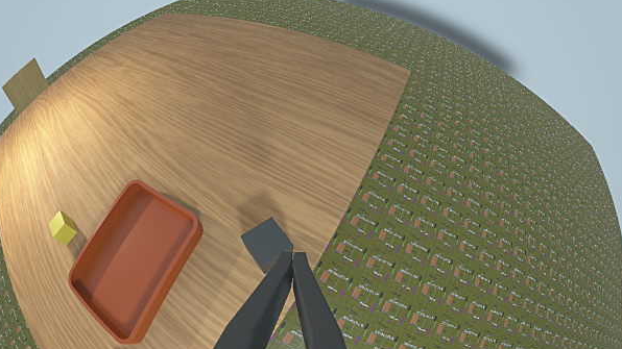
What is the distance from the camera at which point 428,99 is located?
1.872 m

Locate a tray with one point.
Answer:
(134, 260)

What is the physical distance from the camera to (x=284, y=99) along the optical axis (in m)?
0.503

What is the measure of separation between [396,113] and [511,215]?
1.160 m

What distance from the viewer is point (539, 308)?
85.8 centimetres

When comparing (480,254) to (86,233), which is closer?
(86,233)

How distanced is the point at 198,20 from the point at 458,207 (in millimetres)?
1690

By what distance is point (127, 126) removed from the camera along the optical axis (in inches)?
16.57

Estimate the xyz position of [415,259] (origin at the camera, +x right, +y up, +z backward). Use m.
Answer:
(0.519, -0.420, -1.051)

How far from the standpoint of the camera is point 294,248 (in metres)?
0.320

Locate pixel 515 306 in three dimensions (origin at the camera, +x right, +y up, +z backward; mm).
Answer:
(1206, -774, -887)

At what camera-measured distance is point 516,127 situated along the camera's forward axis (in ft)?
6.272

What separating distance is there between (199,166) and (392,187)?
44.11 inches

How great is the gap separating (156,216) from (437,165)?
5.097 ft

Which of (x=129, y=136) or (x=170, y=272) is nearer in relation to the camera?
(x=170, y=272)

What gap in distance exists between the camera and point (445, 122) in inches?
67.38

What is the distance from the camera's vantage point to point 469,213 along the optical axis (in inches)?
48.63

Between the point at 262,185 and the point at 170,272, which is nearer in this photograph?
the point at 170,272

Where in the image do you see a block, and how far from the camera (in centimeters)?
(266, 244), 27.3 centimeters
